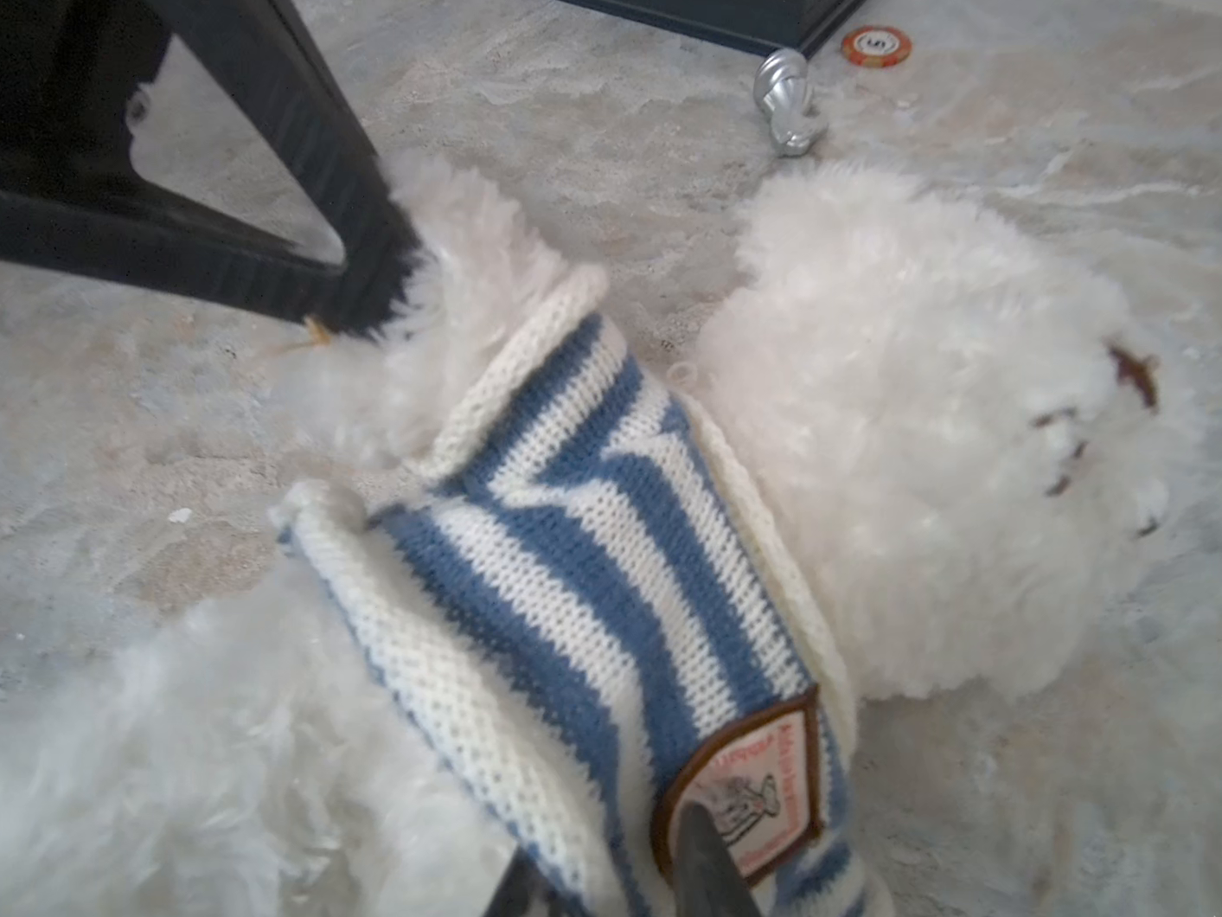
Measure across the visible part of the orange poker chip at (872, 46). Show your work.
Physical size ~ 4.1 cm
Edges: (841, 46), (911, 46)
Size in pixels = 911 - 841 = 70 px
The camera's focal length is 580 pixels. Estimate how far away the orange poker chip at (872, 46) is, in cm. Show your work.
Distance from the camera = focal length * physical size / size in pixels = 580 * 4.1 / 70 = 34.0 cm
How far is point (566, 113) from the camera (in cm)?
35.4
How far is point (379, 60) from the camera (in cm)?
40.6
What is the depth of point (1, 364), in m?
0.298
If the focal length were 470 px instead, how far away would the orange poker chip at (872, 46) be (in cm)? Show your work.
Distance from the camera = focal length * physical size / size in pixels = 470 * 4.1 / 70 = 27.5 cm
